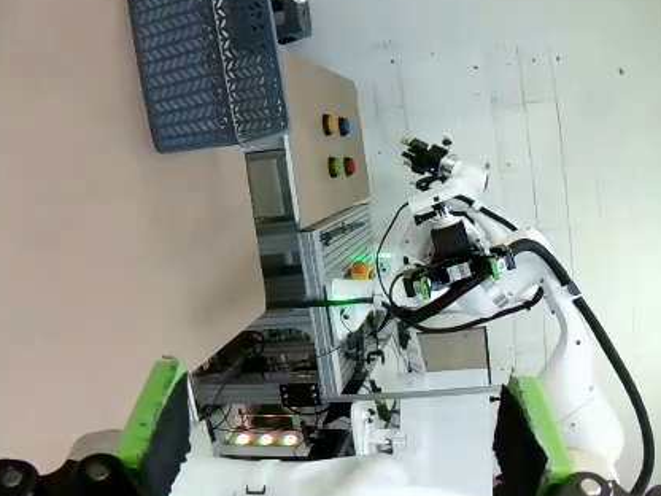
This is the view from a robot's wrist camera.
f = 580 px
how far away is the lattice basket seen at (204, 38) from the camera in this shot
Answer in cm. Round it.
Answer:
69 centimetres
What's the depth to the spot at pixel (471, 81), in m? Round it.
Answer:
3.60 metres
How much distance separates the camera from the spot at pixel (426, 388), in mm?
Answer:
2134 millimetres
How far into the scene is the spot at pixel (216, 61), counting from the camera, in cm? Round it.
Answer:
69 centimetres
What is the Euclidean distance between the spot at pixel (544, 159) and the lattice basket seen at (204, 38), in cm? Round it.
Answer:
329 centimetres
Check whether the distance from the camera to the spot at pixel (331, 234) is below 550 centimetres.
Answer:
yes
